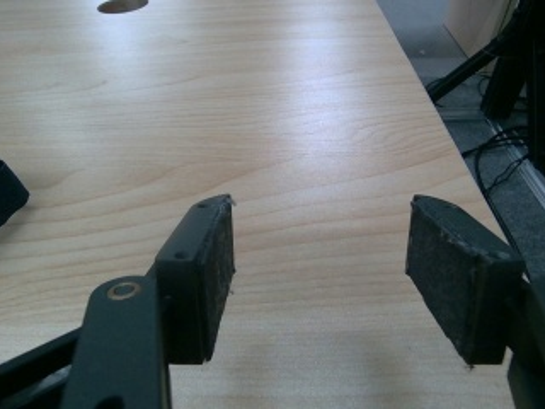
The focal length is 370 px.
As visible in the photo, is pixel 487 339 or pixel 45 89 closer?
pixel 487 339

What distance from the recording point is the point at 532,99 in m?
1.058

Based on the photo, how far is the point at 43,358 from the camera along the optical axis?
0.065 meters

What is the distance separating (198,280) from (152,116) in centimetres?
18.1

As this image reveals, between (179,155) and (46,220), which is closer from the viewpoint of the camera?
(46,220)

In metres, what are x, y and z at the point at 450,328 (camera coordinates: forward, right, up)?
(0.079, 0.039, -0.027)

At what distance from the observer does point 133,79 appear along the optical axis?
264 mm

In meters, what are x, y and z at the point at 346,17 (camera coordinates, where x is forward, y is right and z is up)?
(0.320, 0.065, 0.164)

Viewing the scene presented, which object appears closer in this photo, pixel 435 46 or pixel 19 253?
pixel 19 253

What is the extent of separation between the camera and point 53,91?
0.850ft

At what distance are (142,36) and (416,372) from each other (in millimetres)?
320

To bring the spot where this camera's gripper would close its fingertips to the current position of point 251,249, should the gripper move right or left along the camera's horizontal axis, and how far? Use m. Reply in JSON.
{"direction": "left", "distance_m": 0.023}

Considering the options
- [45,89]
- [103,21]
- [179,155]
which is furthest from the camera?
[103,21]

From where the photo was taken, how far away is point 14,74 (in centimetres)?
28.2

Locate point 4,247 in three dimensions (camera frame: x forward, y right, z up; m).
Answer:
(0.165, -0.115, -0.019)

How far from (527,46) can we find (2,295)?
4.468ft

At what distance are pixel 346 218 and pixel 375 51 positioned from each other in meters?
0.168

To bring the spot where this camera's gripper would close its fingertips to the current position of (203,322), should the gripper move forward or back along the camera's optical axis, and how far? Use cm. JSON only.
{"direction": "back", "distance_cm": 3.8}

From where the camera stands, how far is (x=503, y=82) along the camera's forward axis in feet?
4.000

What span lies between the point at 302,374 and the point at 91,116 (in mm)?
199

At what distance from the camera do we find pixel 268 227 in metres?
0.162

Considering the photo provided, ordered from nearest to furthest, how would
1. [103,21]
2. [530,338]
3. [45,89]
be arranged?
[530,338] < [45,89] < [103,21]

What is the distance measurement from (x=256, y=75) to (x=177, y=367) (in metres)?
0.197

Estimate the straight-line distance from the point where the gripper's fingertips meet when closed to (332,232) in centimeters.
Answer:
4.7

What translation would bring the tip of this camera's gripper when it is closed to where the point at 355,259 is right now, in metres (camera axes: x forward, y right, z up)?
(0.035, 0.018, -0.016)

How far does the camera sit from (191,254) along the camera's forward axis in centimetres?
7.2

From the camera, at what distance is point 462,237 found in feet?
0.247
